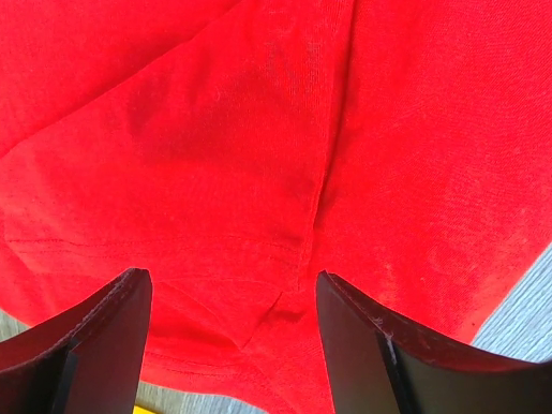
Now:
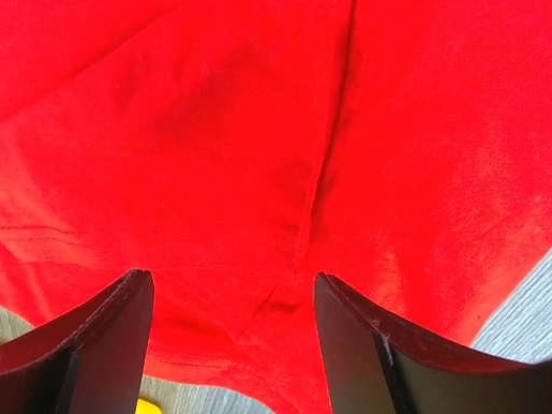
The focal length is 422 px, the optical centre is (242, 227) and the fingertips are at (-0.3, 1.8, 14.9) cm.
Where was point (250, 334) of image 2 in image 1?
[255, 342]
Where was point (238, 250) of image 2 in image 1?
[244, 261]
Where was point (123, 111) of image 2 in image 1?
[139, 130]
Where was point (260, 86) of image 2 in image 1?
[267, 109]
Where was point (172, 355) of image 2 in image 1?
[178, 364]
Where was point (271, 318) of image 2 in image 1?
[275, 326]
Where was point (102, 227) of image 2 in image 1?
[114, 240]
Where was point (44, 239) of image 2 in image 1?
[58, 252]
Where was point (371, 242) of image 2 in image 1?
[370, 253]
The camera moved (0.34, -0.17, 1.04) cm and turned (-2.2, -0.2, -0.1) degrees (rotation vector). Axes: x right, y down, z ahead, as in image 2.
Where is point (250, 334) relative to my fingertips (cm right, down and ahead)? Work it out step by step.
Match in image 1: (255, 342)
Lens distortion: small
With the camera's turn undone = (255, 342) rotated by (2.2, 0.2, 0.1) degrees = (256, 325)
Disparity in y = 325 - 334 = -9 px, too small to triangulate
Estimated depth ≈ 20.7 cm
Right of the camera = (x - centre x) * depth / focal length = (250 - 242) * 20.7 / 422 = 0.4 cm
Down from the camera = (y - centre y) * depth / focal length = (334 - 227) * 20.7 / 422 = 5.2 cm
From the fingertips = (right, down, depth) - fingertips = (0.4, 5.2, 20.7) - (-0.3, 1.8, 14.9) = (0.7, 3.4, 5.8) cm
Between the fingers? no
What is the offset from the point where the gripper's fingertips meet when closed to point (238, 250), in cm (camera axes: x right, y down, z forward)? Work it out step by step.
Match in image 1: (244, 261)
Lens distortion: small
With the camera's turn undone = (244, 261) rotated by (2.2, 0.2, 0.1) degrees = (245, 245)
Disparity in x = 245 - 238 = 7 px, too small to triangulate
Estimated depth ≈ 18.5 cm
Right of the camera = (x - centre x) * depth / focal length = (238 - 242) * 18.5 / 422 = -0.2 cm
Down from the camera = (y - centre y) * depth / focal length = (250 - 227) * 18.5 / 422 = 1.0 cm
From the fingertips = (right, down, depth) - fingertips = (-0.2, 1.0, 18.5) - (-0.3, 1.8, 14.9) = (0.1, -0.8, 3.6) cm
Between the fingers? no
